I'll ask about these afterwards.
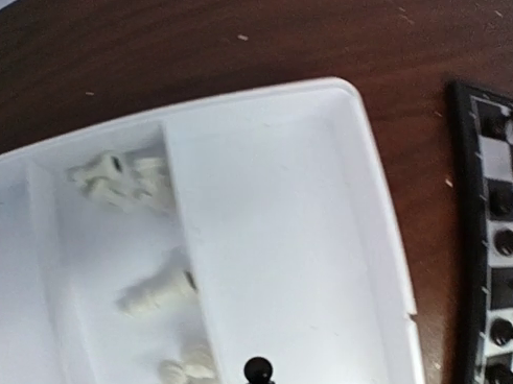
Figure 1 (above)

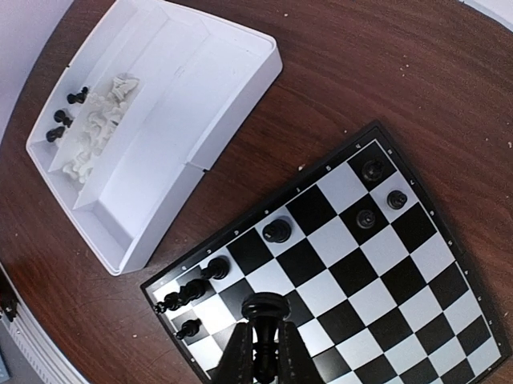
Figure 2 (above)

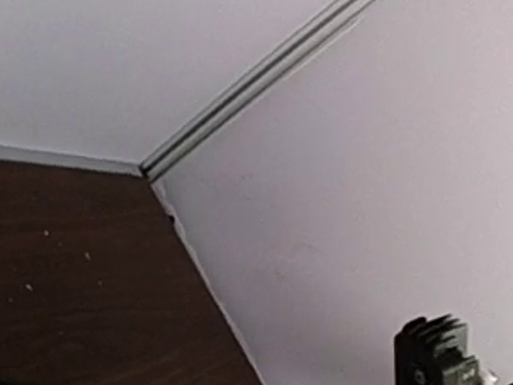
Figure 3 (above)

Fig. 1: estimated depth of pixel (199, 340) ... 184 millimetres
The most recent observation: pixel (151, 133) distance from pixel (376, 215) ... 350 millimetres
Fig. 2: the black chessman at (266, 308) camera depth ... 96 millimetres
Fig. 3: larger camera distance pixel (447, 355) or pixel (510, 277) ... Pixel (510, 277)
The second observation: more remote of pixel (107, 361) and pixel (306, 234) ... Pixel (107, 361)
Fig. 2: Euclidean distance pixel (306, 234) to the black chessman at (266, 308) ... 128 millimetres
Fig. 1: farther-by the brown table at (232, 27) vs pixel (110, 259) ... 46 millimetres
